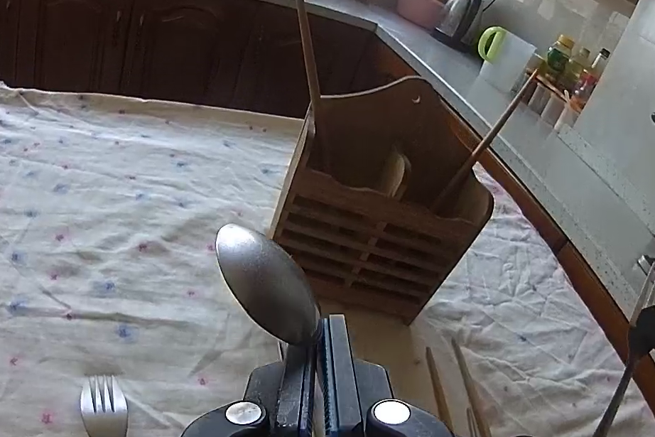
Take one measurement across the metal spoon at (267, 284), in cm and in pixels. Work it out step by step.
Real size: about 1.7 cm
Opposite edges: (241, 306), (295, 262)
Size in pixels = sqrt((295 - 241)^2 + (306 - 262)^2) = 70 px
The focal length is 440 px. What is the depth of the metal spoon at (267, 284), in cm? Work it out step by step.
Distance = focal length * real size / size in pixels = 440 * 1.7 / 70 = 10.7 cm
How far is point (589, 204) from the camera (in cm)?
64.9
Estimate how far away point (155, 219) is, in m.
0.366
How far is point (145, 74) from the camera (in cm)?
118.5
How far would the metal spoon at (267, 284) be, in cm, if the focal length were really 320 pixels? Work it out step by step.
Distance = focal length * real size / size in pixels = 320 * 1.7 / 70 = 7.8 cm
